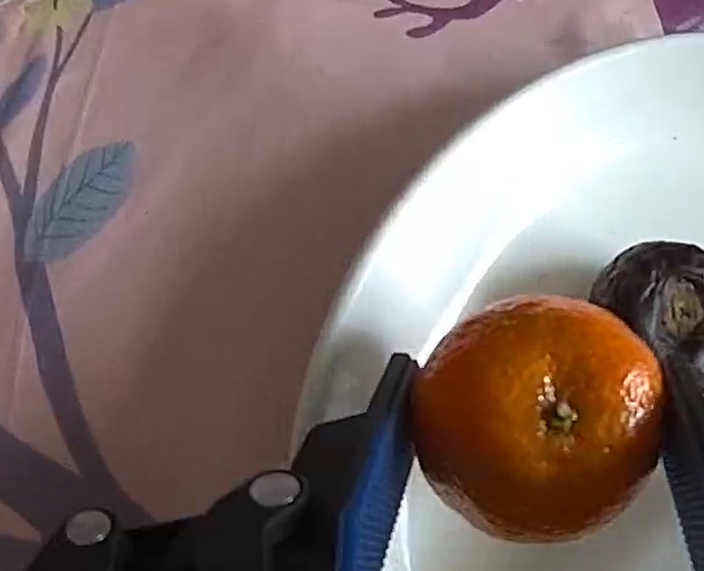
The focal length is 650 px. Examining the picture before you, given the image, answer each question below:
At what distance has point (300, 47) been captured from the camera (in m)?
0.187

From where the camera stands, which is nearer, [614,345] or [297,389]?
[614,345]

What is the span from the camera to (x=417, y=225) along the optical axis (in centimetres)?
13.6

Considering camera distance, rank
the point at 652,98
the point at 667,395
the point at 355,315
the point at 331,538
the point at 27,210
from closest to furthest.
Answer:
1. the point at 331,538
2. the point at 667,395
3. the point at 355,315
4. the point at 652,98
5. the point at 27,210

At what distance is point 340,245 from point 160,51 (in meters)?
0.089

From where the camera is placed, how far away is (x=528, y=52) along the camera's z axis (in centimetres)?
18.3

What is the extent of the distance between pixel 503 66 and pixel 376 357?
0.334 feet

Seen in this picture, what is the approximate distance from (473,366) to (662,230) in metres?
0.089

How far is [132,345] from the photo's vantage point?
165mm

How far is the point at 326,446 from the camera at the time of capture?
100 millimetres

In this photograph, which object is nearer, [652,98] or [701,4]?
[652,98]

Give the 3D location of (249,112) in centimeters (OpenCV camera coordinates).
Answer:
(-3.1, -4.8, 18.1)

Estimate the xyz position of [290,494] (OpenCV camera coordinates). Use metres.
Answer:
(-0.010, 0.028, 0.085)

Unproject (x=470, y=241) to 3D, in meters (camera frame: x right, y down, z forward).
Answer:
(0.027, -0.010, 0.144)

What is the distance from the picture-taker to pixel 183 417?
0.519 ft

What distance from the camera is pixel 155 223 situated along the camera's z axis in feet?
0.570

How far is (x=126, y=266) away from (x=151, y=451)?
4.9 cm

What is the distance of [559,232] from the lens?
155 millimetres

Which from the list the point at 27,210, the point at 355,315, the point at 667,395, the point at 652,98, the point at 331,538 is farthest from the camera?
the point at 27,210

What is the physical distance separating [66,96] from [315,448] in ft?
0.489

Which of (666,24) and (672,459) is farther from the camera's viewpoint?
(666,24)

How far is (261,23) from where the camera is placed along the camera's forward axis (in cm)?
19.1

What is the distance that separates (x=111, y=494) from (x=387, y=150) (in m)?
0.118
